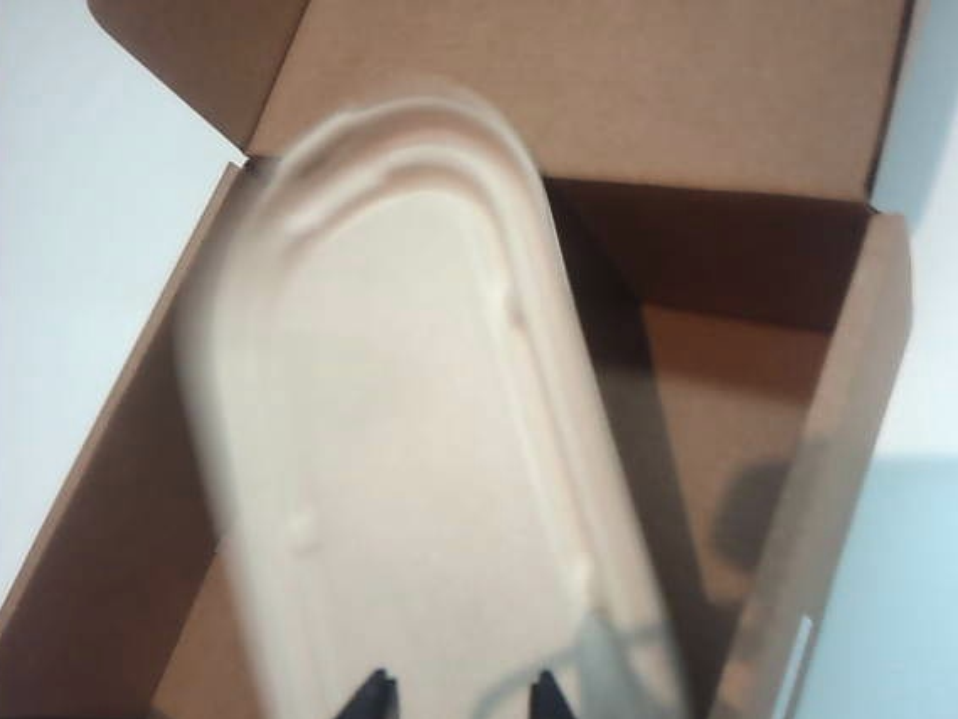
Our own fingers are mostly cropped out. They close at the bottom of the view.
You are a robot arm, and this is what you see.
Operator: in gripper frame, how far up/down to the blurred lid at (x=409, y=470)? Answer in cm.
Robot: The gripper should go 3.8cm down.
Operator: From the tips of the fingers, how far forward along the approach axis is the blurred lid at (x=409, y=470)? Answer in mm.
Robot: Roughly 98mm ahead of the tips.
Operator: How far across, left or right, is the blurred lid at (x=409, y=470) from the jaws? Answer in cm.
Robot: Approximately 2.6cm to the left.
